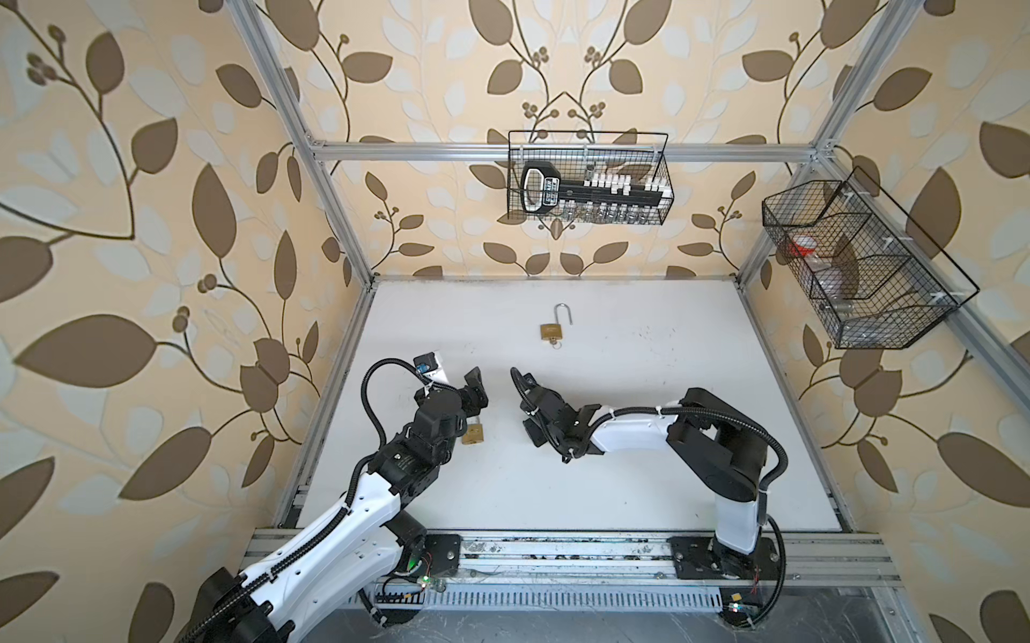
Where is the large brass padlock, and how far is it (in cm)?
(549, 330), 108.4 cm
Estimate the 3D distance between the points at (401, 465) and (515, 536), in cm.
34.4
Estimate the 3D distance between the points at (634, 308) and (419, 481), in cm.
78.6
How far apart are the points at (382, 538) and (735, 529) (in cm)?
54.8
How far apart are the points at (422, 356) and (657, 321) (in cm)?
70.1
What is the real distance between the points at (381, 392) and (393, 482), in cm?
18.3
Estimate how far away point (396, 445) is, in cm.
60.0
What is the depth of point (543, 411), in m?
0.710
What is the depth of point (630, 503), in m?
0.818
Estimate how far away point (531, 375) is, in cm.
84.4
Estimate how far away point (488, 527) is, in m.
0.789
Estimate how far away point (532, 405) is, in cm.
70.4
